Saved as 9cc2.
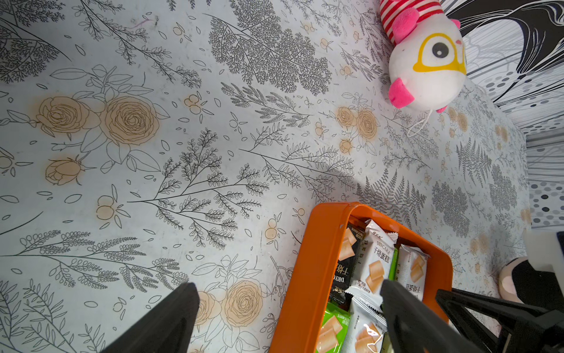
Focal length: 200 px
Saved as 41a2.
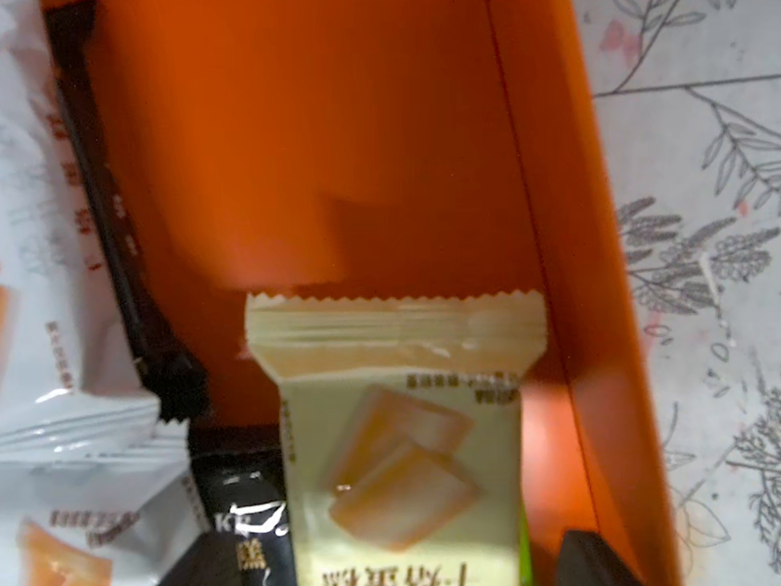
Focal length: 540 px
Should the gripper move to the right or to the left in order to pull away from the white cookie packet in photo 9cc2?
left
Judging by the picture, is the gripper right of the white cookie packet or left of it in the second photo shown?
right
